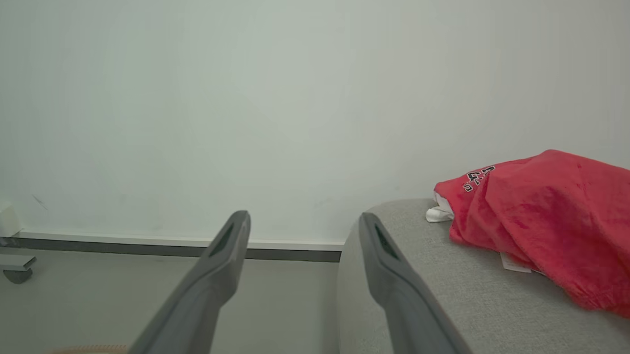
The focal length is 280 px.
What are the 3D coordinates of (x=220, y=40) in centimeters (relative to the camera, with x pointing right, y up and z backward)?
(-20.2, 29.0, -60.6)

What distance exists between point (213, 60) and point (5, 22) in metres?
0.49

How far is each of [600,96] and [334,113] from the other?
0.60 metres

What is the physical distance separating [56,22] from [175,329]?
0.85 m

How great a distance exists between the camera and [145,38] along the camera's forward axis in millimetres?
606

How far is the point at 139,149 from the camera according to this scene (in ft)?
2.31

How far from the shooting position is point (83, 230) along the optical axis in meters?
0.80

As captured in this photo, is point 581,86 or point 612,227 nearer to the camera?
point 612,227

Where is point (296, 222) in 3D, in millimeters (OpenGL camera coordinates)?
(-55, -128, -777)

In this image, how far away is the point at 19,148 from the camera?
707 mm

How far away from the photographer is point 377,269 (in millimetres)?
83

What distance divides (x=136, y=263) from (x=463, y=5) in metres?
1.05

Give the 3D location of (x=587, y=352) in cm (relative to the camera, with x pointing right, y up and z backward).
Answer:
(21.8, -13.9, -20.0)

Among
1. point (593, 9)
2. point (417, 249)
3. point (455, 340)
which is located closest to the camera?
point (455, 340)

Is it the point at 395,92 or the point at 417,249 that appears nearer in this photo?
the point at 417,249

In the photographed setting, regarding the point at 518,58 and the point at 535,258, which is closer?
the point at 535,258

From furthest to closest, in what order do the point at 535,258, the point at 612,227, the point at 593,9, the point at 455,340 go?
the point at 593,9 > the point at 535,258 > the point at 612,227 > the point at 455,340

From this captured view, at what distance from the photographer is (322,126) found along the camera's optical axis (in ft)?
2.20

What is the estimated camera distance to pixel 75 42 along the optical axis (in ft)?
2.00

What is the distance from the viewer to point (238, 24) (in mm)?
594

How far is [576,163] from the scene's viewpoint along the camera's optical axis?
25.4 cm

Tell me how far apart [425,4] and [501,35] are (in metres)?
0.17

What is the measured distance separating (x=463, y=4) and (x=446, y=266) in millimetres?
530
